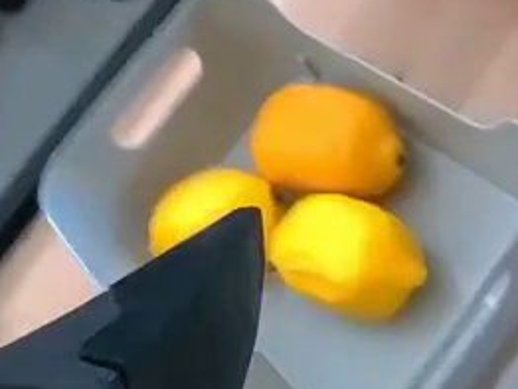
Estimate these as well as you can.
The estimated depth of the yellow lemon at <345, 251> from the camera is 25.3 cm.
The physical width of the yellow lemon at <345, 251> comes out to 4.4 cm.
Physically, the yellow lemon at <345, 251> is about 6.4 cm in length.
